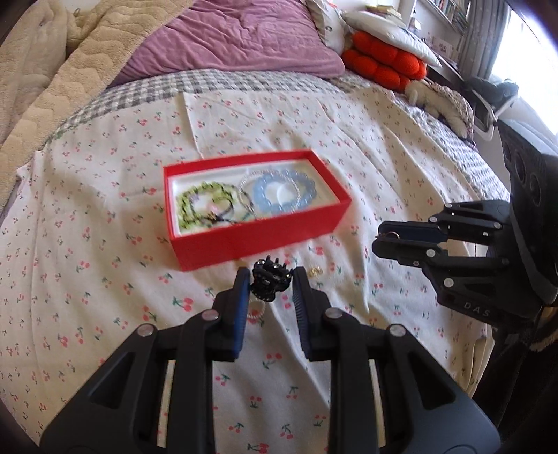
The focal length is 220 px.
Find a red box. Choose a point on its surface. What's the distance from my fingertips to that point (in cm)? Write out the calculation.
Where the fingertips would meet: pixel (269, 276), depth ≈ 13.1 cm
Red box: pixel (212, 246), depth ≈ 17.5 cm
Forward = object depth - fingertip depth = 17.5 - 13.1 = 4.4 cm
Right of the fingertips ≈ -4.8 cm
Down from the fingertips ≈ -1.2 cm
Straight-line distance = sqrt(forward^2 + right^2 + down^2) = sqrt(4.4^2 + (-4.8)^2 + (-1.2)^2) = 6.6 cm
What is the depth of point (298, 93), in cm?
41.9
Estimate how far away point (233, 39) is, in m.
0.452
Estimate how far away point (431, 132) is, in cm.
43.5
